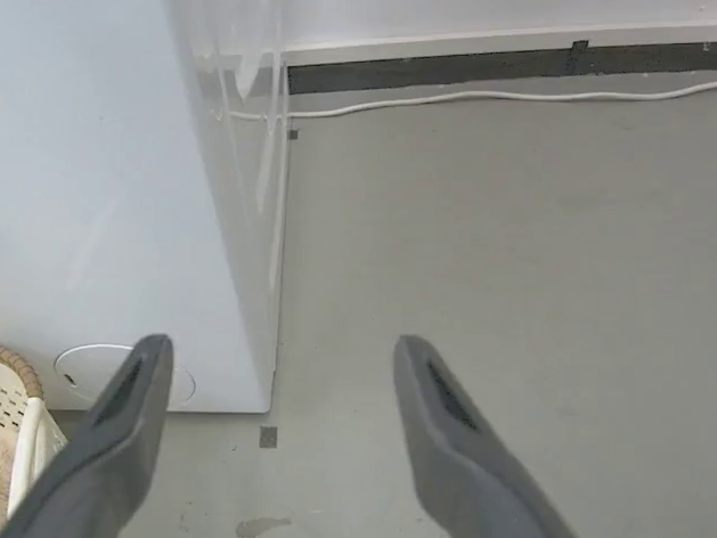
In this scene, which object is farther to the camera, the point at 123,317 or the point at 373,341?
the point at 373,341

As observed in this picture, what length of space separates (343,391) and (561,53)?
0.57 m

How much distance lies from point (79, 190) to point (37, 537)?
0.827ft

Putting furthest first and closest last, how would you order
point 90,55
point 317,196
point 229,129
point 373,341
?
point 317,196
point 373,341
point 229,129
point 90,55

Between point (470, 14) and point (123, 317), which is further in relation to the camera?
point (470, 14)

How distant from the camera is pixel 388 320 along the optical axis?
1.939 ft

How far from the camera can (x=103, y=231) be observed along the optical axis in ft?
0.98

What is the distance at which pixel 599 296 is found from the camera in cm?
61.3

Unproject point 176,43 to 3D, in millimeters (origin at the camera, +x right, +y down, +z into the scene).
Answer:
(-74, -91, 223)

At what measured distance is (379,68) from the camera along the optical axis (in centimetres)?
82.5

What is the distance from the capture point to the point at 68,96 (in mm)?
234

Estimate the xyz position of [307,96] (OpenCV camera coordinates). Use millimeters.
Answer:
(-80, -256, 849)

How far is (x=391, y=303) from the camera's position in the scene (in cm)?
60.5

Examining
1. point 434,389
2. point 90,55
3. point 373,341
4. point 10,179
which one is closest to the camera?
point 434,389

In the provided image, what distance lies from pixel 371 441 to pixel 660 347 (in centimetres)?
29.4

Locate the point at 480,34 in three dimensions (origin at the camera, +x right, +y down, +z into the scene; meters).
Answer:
(0.156, -0.310, 0.803)

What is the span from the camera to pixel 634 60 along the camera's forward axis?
833 millimetres

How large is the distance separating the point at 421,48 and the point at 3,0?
2.196 ft

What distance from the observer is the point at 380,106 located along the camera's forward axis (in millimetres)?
834

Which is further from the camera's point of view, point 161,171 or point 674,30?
point 674,30

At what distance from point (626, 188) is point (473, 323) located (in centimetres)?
27.4

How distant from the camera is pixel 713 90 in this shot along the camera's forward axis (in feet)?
2.75

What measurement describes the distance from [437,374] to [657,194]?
27.49 inches
